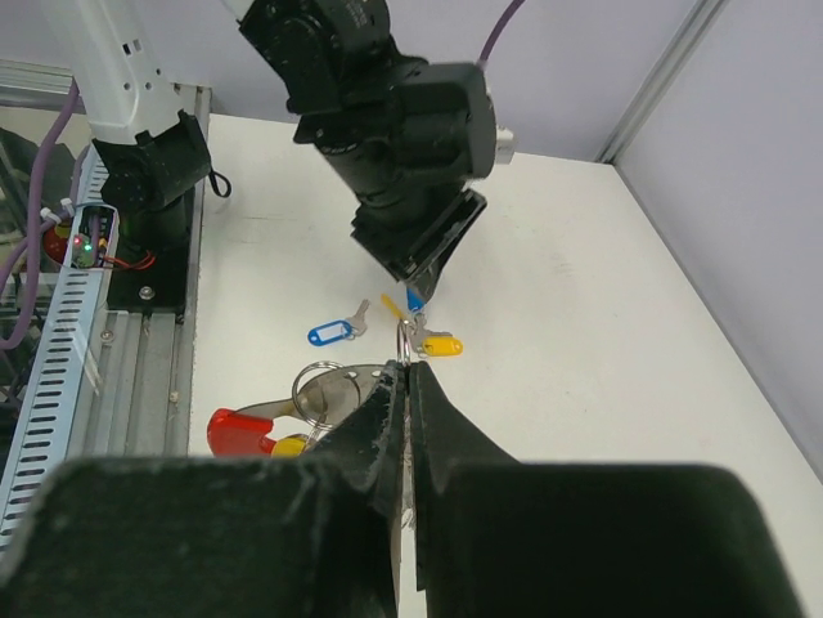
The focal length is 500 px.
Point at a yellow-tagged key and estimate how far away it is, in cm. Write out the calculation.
Pixel: (435, 346)
Endpoints: (423, 346), (462, 346)
Size in pixels = 462 - 423 = 39 px
Real size ≈ 4.5 cm
Depth = focal length × real size / size in pixels = 500 × 4.5 / 39 = 57.7 cm
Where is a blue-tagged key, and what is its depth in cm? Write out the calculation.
Pixel: (336, 331)
Endpoints: (309, 339), (351, 326)
Size in pixels = √((351 - 309)² + (339 - 326)²) = 44 px
Real size ≈ 4.7 cm
Depth = focal length × real size / size in pixels = 500 × 4.7 / 44 = 53.4 cm
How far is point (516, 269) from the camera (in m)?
0.673
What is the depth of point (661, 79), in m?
0.841
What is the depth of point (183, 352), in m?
0.472
